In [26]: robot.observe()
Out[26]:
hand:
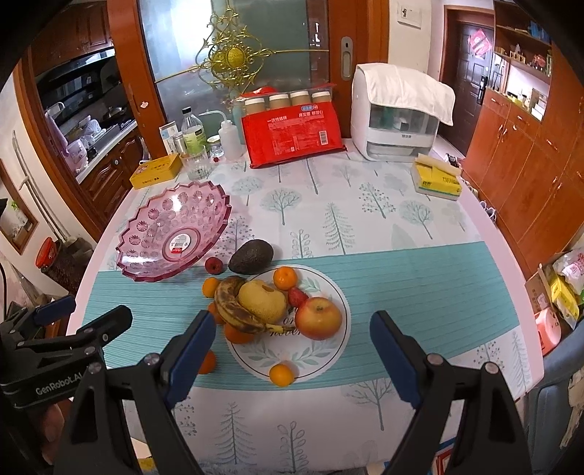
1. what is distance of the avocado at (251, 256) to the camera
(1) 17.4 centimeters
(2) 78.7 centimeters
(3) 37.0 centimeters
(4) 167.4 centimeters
(3) 37.0 centimeters
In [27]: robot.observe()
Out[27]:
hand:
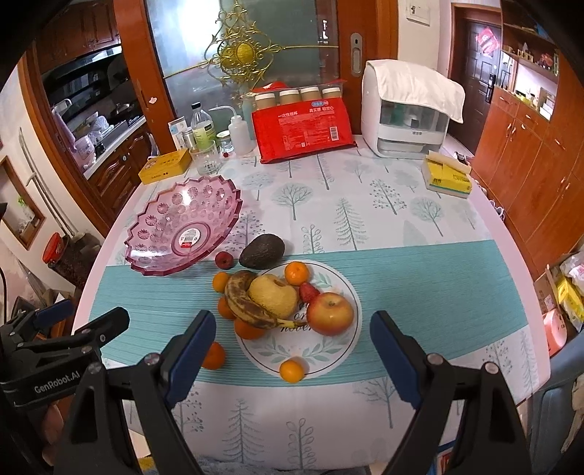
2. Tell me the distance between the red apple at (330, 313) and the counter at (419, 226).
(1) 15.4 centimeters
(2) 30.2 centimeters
(2) 30.2 centimeters
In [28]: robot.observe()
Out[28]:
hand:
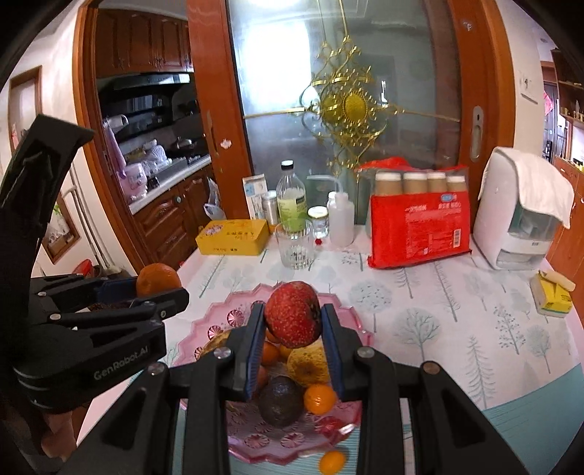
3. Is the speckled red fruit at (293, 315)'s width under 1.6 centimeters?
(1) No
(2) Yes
(1) No
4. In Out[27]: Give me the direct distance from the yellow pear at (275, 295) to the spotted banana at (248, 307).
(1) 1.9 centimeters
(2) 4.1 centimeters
(2) 4.1 centimeters
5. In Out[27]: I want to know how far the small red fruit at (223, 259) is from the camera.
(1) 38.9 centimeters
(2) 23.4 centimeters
(1) 38.9 centimeters
